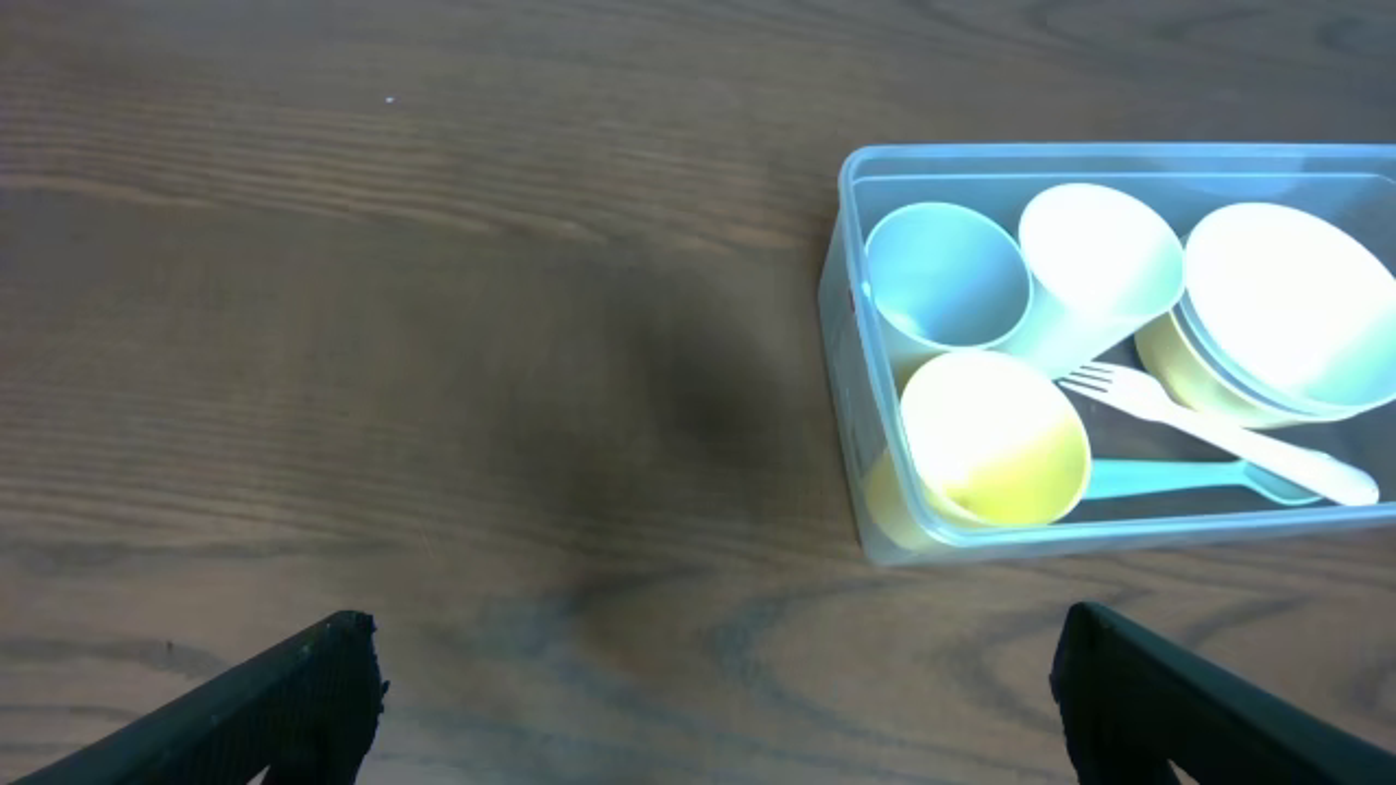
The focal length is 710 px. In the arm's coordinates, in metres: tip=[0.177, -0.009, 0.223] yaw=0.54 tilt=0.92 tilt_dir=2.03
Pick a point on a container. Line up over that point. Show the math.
Container: at (1189, 177)
Spot straight below the gripper: (645, 709)
Offset right in the picture ≈ 0.262 m
Offset up in the picture ≈ 0.244 m
Picture right, in the arm's axes = (cos(yaw), sin(yaw)) = (cos(0.54), sin(0.54)) = (0.858, 0.514)
Picture up, in the arm's axes = (-sin(yaw), cos(yaw)) = (-0.514, 0.858)
Move = offset right × picture right + offset up × picture up = 0.262 × (0.858, 0.514) + 0.244 × (-0.514, 0.858) = (0.099, 0.344) m
Target = tip + move = (0.177, -0.009) + (0.099, 0.344) = (0.276, 0.335) m
Length of the move = √(0.099² + 0.344²) = 0.358 m
Lined up before moving (within 0.02 m)? 0.358 ≥ 0.02, so no
